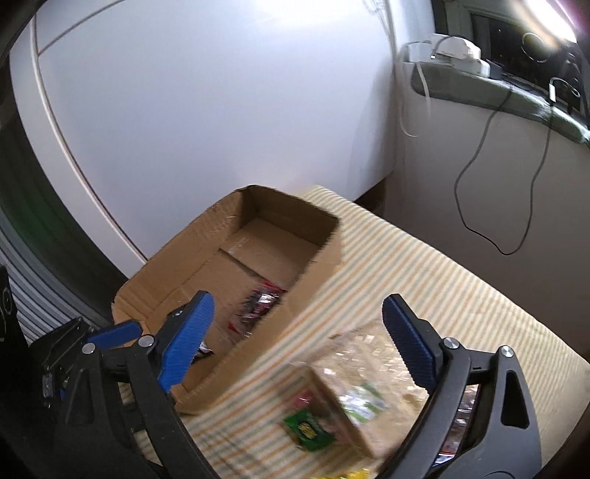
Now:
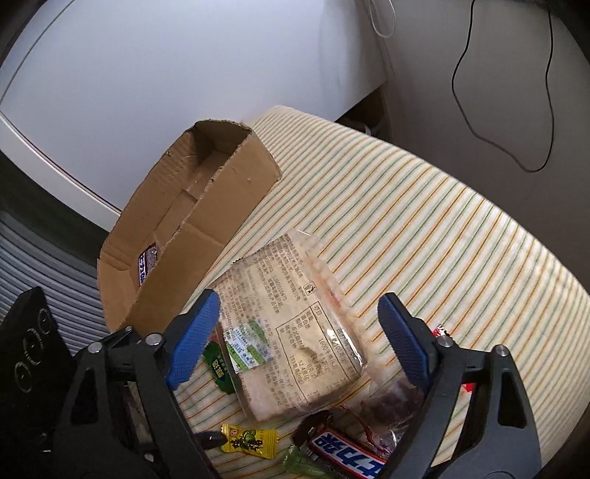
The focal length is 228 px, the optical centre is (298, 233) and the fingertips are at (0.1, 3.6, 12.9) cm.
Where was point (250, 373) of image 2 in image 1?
[369, 423]
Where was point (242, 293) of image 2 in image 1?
[350, 363]
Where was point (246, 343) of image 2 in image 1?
[362, 401]
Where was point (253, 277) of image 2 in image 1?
[361, 351]
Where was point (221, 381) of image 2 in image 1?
[311, 441]
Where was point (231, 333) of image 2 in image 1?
[345, 395]
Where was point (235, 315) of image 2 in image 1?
[346, 381]
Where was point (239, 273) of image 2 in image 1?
[344, 347]
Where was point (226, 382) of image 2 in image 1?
[317, 440]
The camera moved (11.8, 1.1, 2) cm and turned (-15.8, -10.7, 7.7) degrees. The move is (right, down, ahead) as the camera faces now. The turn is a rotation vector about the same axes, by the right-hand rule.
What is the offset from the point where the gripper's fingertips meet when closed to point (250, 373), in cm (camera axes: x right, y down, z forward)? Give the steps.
In image 1: (369, 423)
Lens distortion: too large to triangulate
Depth ≈ 11.2 cm
Right of the camera ≈ -2.8 cm
Down from the camera ≈ 8.2 cm
From the fingertips = (right, down, depth) − fingertips = (-2.8, 8.2, 11.2) − (0.1, 3.6, 12.9) = (-2.9, 4.6, -1.7) cm
Between the fingers? no
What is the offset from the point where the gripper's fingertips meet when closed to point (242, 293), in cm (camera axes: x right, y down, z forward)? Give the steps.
In image 1: (350, 363)
Lens distortion: too large to triangulate
Depth ≈ 13.9 cm
Right of the camera ≈ -3.6 cm
Down from the camera ≈ 3.9 cm
From the fingertips = (right, down, depth) − fingertips = (-3.6, 3.9, 13.9) − (0.1, 3.6, 12.9) = (-3.7, 0.3, 1.0) cm
Between the fingers? maybe
